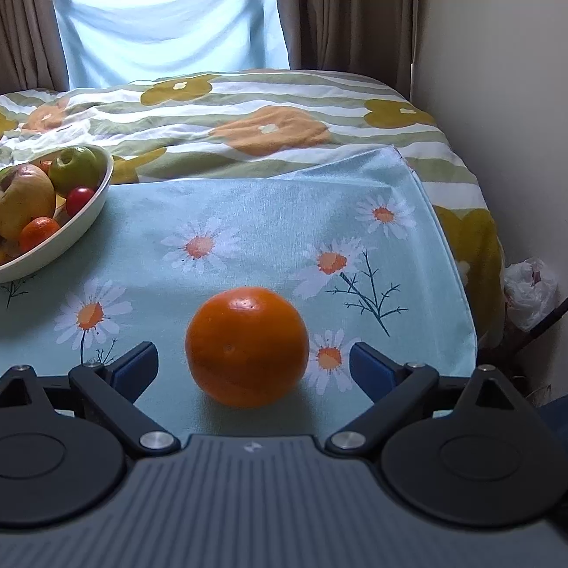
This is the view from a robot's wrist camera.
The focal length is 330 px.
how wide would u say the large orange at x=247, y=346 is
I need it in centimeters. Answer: Roughly 5.6 cm.
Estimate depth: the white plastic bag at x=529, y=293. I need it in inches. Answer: I'd estimate 18.4 in.
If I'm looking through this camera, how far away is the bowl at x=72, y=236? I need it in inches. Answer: Maybe 9.1 in.
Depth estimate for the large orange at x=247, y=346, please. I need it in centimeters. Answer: Close to 13.0 cm.
